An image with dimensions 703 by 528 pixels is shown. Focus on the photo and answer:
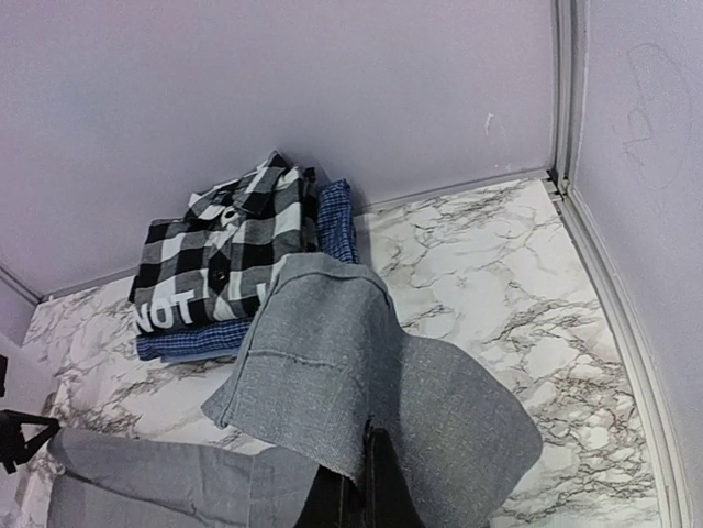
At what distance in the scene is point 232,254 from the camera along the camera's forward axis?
1.317 feet

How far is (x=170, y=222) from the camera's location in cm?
48.3

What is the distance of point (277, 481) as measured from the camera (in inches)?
13.39

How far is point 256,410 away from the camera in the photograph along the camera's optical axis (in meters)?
0.091

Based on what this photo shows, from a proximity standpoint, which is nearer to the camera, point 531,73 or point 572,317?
point 572,317

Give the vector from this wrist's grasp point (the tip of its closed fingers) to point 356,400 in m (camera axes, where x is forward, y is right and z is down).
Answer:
(-0.004, 0.002, -0.017)

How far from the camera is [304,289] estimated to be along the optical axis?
117mm

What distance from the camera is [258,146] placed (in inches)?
19.01

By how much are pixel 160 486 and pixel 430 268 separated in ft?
1.402

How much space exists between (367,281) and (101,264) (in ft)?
2.443

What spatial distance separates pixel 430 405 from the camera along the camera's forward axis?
12.5 cm

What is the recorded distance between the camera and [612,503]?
22.8 centimetres

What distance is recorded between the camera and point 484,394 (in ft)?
0.431

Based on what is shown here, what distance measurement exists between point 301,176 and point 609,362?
0.397m

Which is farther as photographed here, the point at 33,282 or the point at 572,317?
the point at 33,282

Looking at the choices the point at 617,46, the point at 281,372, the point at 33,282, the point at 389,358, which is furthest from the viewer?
the point at 33,282

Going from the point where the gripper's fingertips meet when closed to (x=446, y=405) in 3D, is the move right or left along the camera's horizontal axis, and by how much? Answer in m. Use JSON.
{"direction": "right", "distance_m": 0.036}

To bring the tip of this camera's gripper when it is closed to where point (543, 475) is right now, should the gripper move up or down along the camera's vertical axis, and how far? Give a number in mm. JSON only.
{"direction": "down", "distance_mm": 141}

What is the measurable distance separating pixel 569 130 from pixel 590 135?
0.040 metres

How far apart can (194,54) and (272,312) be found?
0.400 meters

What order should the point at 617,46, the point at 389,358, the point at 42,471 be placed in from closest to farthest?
the point at 389,358 → the point at 617,46 → the point at 42,471

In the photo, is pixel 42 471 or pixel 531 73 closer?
pixel 531 73

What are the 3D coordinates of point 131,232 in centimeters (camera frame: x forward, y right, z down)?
(60.3, -37.7, -5.1)

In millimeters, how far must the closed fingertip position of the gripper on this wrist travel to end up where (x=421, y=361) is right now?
48

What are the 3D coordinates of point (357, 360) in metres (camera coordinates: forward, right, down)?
(0.098, 0.004, 0.026)

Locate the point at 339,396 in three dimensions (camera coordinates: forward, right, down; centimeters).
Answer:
(9.0, -0.1, 3.3)

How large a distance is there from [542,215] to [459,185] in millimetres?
128
